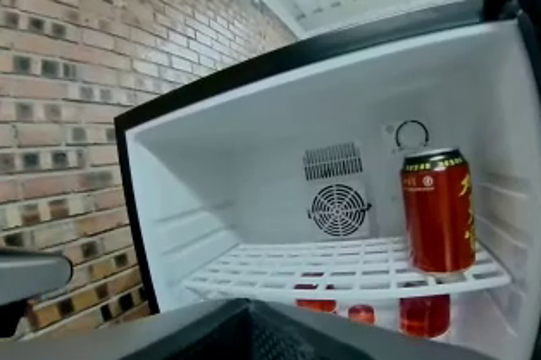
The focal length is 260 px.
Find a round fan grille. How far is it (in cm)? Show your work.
Location: (340, 209)
Edge pixels: (320, 191), (358, 229)
Span in the image = √((358 - 320)² + (229 - 191)²) = 54 px
True span ≈ 8.0 cm
Distance = focal length × true span / span in the image = 260 × 8.0 / 54 = 38.5 cm
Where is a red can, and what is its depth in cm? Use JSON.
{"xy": [438, 212], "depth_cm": 19.7}
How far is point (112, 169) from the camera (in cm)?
67.2
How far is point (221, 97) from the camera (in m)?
0.22
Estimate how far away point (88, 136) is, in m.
0.62
